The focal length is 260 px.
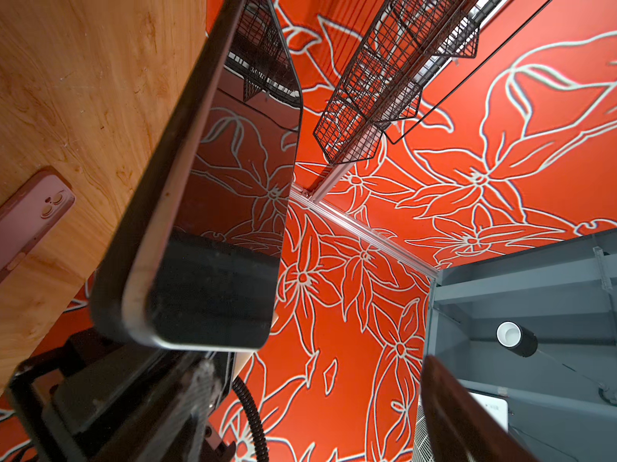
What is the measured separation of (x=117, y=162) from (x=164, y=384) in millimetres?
455

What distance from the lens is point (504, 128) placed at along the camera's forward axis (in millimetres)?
475

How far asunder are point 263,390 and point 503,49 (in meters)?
0.809

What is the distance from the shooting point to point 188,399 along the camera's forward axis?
7.9 cm

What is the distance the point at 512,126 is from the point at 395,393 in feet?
2.378

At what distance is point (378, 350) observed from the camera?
81.7cm

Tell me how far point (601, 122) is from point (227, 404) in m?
0.899

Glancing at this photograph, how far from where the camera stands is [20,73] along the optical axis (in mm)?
235

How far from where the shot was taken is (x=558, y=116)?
1.404ft

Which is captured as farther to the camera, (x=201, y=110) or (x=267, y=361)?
(x=267, y=361)

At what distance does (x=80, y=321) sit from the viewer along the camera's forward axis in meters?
0.581

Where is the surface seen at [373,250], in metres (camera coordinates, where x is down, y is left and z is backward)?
(0.063, -0.234, -0.930)

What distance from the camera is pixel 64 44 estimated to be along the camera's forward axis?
0.848 ft

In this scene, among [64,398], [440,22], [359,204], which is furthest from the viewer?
[359,204]

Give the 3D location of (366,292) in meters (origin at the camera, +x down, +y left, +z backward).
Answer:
(0.188, -0.195, -0.865)

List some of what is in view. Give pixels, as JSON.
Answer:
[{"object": "screen", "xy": [240, 180]}]

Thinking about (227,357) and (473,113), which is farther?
(473,113)

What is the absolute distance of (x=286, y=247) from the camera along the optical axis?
81.1 cm
